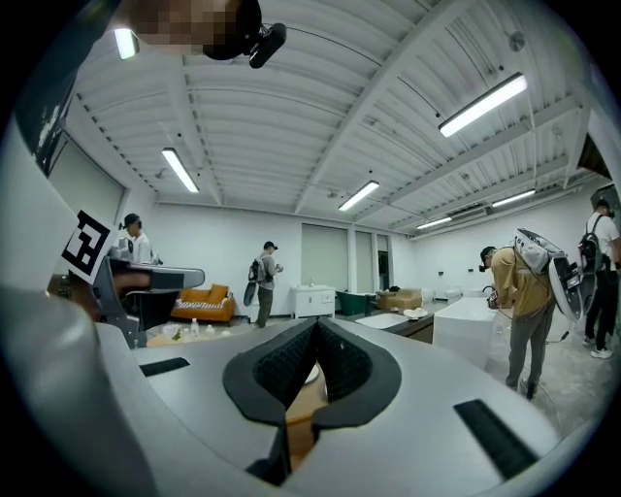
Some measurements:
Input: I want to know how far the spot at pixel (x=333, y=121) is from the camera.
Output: 1.42 m.
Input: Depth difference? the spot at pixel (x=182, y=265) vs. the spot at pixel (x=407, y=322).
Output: 1.76 m.
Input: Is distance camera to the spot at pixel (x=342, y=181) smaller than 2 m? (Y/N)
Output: N.
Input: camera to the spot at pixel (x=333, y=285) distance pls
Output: 4.05 m.
